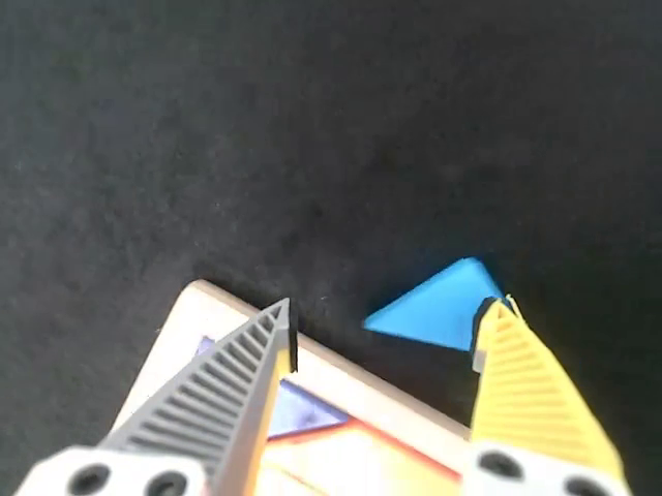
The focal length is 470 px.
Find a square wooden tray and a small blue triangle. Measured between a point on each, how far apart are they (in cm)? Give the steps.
Square wooden tray: pixel (383, 404), depth ≈ 13.9 cm
Small blue triangle: pixel (433, 311), depth ≈ 13.5 cm
Offset in the image plane ≈ 3.1 cm
Depth offset = 13.9 − 13.5 = 0.4 cm
Straight-line distance = √(offset in the image plane² + depth offset²) = √(3.1² + 0.4²) = 3.1 cm
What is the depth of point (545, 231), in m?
0.127
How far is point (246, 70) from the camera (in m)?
0.127
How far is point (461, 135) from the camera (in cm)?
12.4
